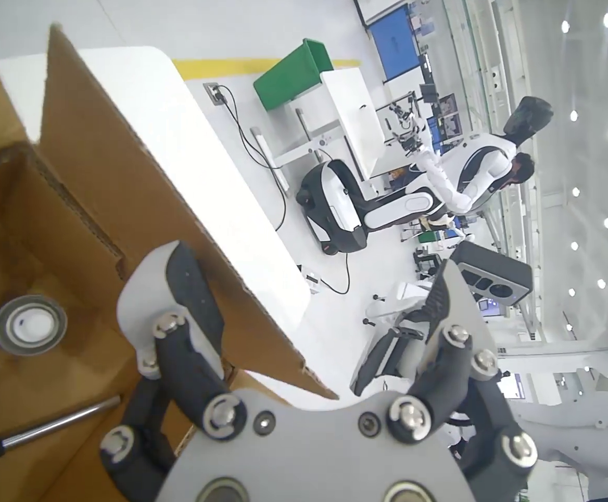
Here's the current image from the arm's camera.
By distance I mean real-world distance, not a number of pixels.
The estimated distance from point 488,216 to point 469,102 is 3.19 m.
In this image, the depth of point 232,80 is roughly 1.55 m.
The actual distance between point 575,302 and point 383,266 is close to 6.73 m.
